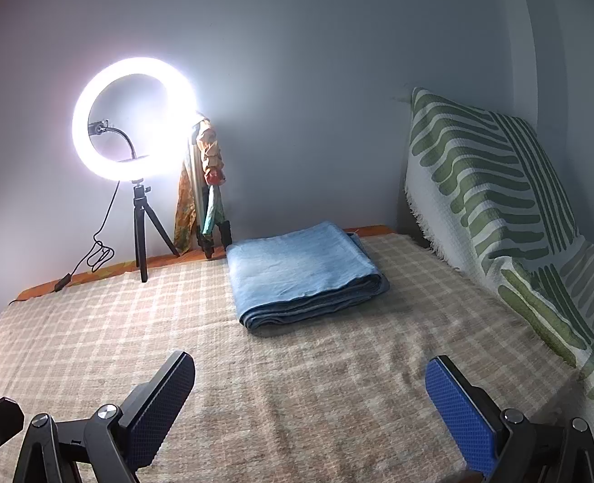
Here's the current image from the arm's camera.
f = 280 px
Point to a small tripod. <140, 218>
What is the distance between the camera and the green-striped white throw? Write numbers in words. forty-eight centimetres
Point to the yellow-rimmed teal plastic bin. no yellow-rimmed teal plastic bin in view
